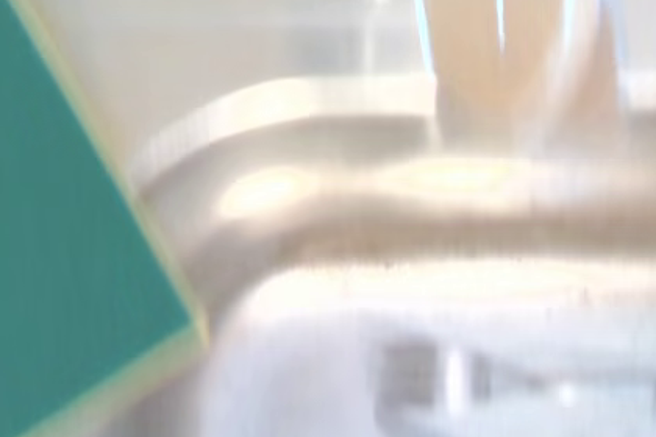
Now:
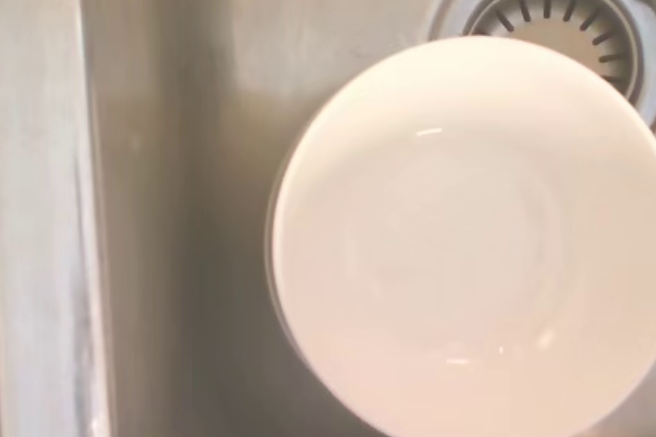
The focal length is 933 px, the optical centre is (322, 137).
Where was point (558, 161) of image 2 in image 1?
out of view
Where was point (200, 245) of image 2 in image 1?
out of view
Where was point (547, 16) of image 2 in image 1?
out of view
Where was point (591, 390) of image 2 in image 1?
out of view
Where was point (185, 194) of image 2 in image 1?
out of view
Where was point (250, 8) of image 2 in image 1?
out of view
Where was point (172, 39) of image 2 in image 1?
out of view
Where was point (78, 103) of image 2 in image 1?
out of view
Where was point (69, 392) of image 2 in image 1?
out of view
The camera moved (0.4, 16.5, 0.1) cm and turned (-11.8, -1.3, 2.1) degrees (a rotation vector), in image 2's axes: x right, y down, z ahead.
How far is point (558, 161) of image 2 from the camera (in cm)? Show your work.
In image 1: out of view, so can't triangulate
Depth: about 35.7 cm
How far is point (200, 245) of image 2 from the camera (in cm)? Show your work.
In image 1: out of view, so can't triangulate
Depth: about 42.3 cm
